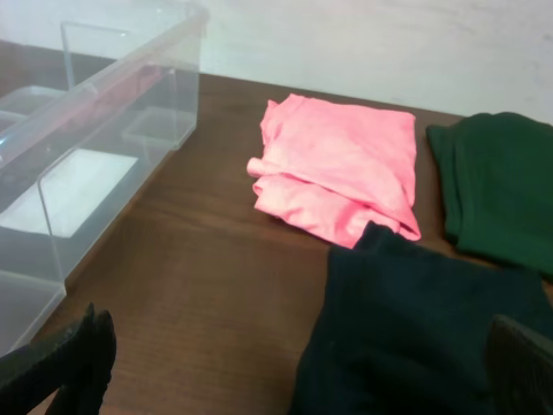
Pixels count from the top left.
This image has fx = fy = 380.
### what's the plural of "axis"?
The plural of "axis" is "axes".

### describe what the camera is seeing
Three pieces of folded fabric in pink, green and dark navy lie on a brown wooden surface beside a clear plastic bin, with black gripper tips at the lower edges.

### the depth at the dark navy garment at x=429, y=323?
24 centimeters.

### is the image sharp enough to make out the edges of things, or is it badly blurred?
It's a little soft, but the edges are still easy to make out.

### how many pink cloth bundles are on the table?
There is one pink cloth bundle on the table.

